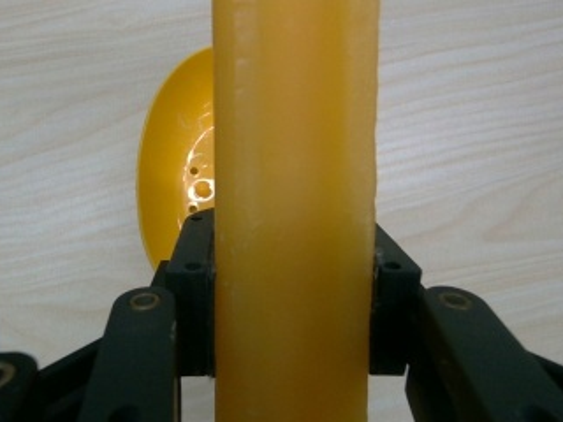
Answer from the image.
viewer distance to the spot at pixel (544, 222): 256 mm
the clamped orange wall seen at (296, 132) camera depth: 69 mm
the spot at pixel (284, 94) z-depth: 68 mm
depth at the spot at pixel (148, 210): 164 mm
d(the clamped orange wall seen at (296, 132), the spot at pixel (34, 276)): 194 mm
